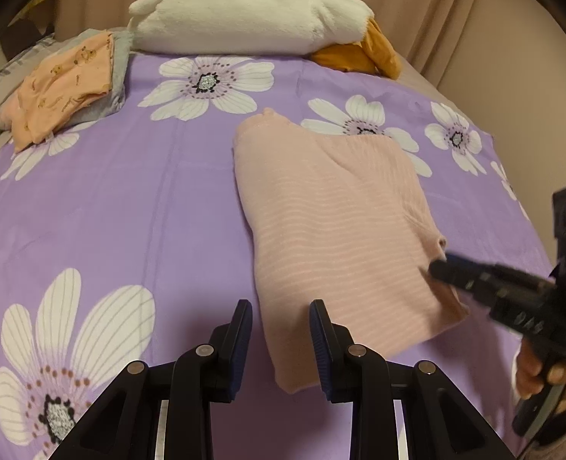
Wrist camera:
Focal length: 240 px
Input: Compute the depth of the point at x=332, y=229 in camera coordinates. Reply in plain English.
Output: The camera is 174 mm from the point at x=332, y=229.
Input: From this vantage point, how far off is the purple flowered bedspread at x=130, y=213? Reply in plain English.
Output: It's roughly 189 mm from the lens.
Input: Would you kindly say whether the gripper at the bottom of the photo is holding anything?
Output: The gripper's fingers are open and do not appear to be holding anything.
Input: Would point x=274, y=47 be farther from the viewpoint than point x=462, y=143?
Output: no
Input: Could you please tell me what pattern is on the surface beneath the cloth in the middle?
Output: It has a print of large, pale daisy-like flowers with dark centres.
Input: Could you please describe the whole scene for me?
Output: A pale peach piece of fabric, possibly a garment, lies spread out on a purple surface with a floral print. More folded or bundled cloths in orange, grey and cream sit along the far edge, with beige curtain-like fabric behind. Black gripper fingers reach in from the bottom, and another black gripper and part of a person's hand are visible at the right.
